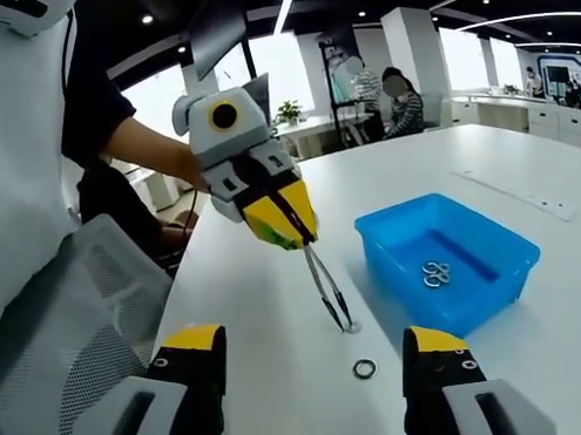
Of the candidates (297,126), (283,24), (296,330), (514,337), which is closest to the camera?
(514,337)

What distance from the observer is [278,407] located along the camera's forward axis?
14.7 centimetres

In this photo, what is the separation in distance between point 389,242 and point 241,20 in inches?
31.92

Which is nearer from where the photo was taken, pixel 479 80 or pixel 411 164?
pixel 411 164

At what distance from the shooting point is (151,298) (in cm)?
31.9

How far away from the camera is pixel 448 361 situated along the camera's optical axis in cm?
6.2

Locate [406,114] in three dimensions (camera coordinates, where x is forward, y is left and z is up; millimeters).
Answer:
(1818, -971, 891)

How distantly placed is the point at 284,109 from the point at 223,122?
321.8cm

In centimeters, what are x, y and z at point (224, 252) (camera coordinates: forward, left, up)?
(39.9, 10.9, -5.8)

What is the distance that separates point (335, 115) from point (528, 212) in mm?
1850

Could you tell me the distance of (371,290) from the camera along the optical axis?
0.236 meters

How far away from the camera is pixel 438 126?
1862 mm

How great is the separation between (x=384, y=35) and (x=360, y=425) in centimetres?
543.9

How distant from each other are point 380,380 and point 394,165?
530mm

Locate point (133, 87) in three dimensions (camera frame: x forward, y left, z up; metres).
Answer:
(3.645, 3.154, 2.505)

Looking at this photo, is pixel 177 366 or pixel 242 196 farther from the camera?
pixel 242 196

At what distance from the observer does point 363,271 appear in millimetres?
266

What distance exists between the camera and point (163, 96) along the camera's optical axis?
3876mm

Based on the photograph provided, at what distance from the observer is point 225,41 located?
29.02 inches

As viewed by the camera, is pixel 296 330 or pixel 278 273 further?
pixel 278 273

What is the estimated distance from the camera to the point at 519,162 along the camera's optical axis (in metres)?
0.394

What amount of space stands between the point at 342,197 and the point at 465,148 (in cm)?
44.7

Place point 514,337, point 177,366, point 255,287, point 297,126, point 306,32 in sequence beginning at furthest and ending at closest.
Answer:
1. point 306,32
2. point 297,126
3. point 255,287
4. point 514,337
5. point 177,366
